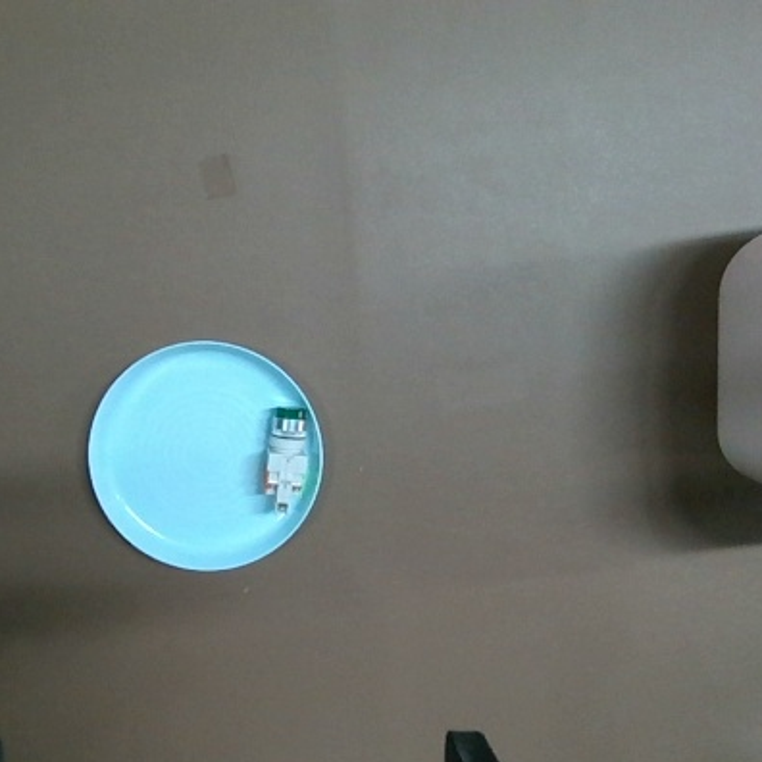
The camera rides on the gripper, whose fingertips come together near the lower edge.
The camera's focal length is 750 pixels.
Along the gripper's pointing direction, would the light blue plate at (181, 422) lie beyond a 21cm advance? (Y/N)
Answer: Y.
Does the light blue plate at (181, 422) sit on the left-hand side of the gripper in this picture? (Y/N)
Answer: Y.
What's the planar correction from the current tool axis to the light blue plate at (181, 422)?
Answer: Left 6.4cm and up 6.2cm.
